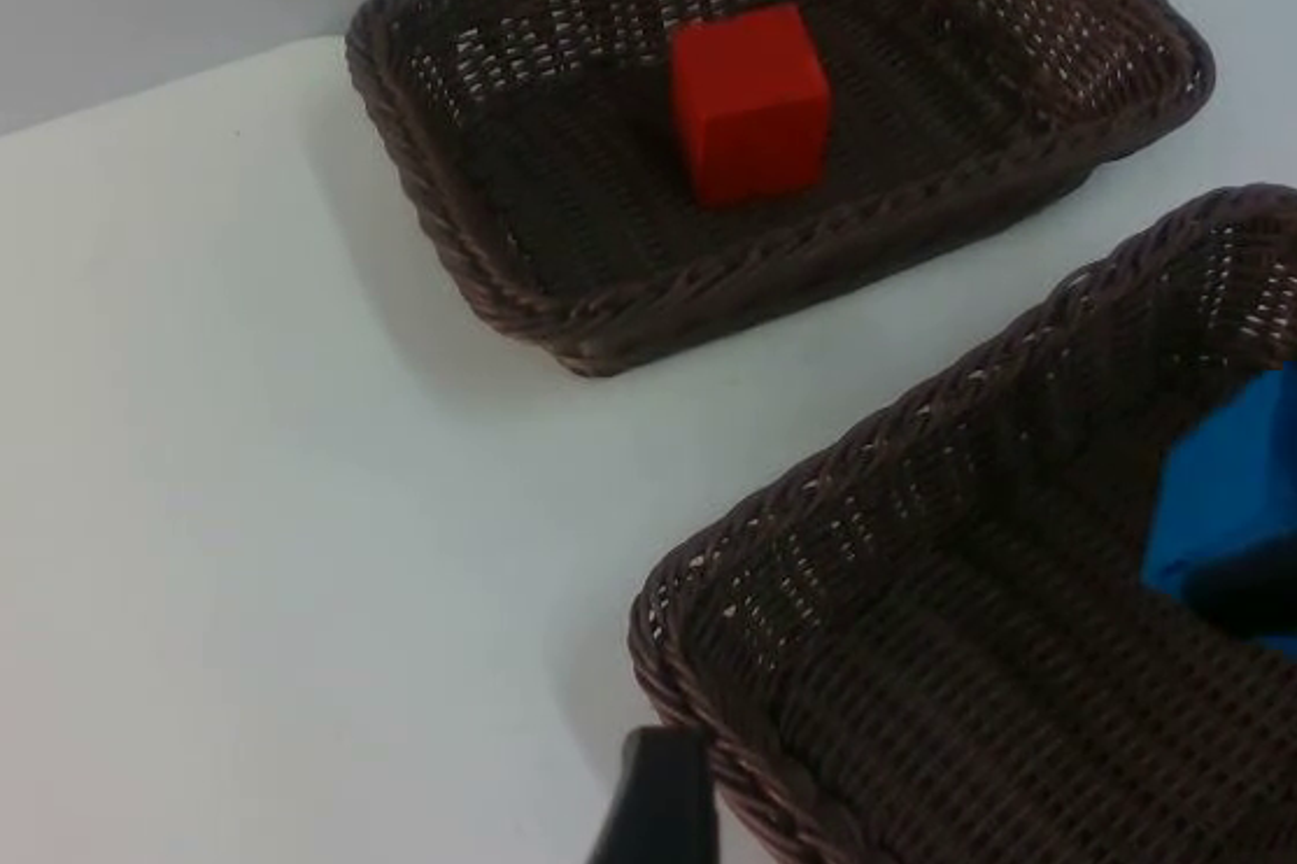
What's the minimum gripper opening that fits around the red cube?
5.9cm
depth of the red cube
52.5cm
